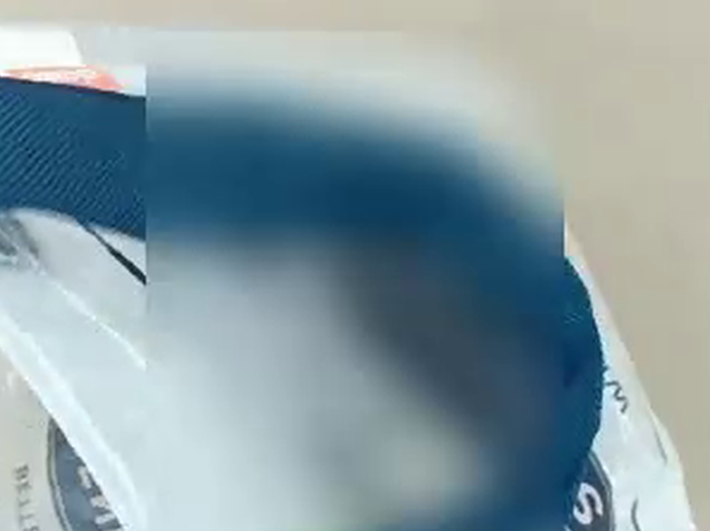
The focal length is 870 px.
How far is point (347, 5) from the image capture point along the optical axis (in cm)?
46.0

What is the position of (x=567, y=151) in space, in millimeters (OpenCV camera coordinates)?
(113, -62, 452)

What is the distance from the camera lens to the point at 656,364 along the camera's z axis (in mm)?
453

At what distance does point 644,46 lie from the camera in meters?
0.443

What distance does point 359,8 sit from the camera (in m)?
0.459

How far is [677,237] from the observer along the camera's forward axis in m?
0.447

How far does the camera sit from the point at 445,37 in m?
0.455

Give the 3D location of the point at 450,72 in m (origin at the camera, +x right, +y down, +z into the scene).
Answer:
(0.051, -0.104, 0.457)

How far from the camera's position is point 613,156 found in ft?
1.475

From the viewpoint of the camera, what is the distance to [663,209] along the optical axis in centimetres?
44.7

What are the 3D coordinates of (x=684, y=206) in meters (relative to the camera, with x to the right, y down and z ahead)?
(0.178, -0.034, 0.446)

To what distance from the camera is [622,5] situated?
1.455 feet
